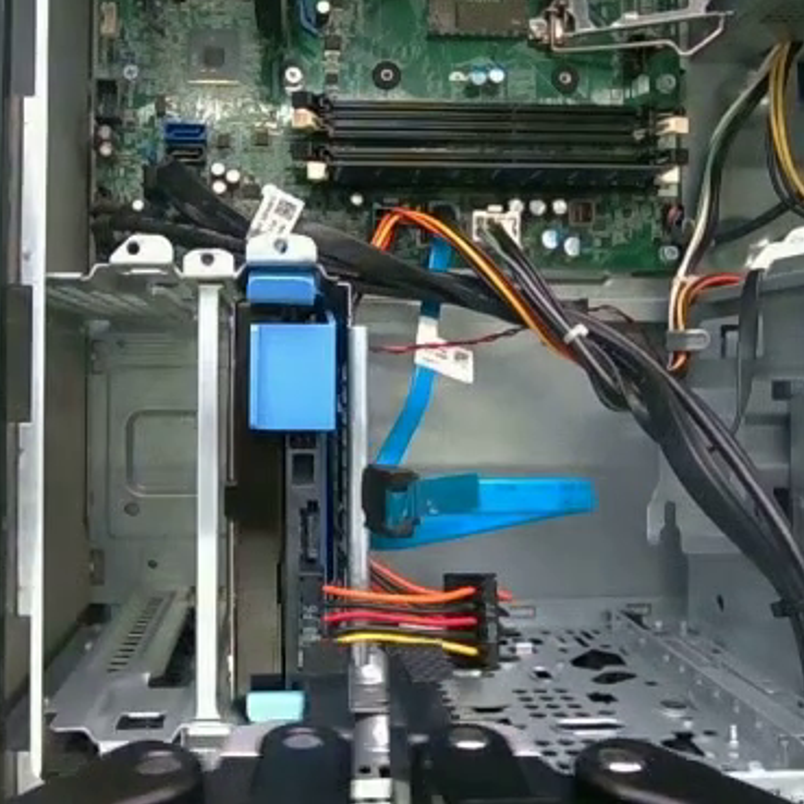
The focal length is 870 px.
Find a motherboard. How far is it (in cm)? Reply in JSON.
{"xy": [454, 16], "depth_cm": 35.7}
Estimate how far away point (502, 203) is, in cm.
35.1
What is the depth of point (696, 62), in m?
0.372
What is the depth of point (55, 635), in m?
0.287
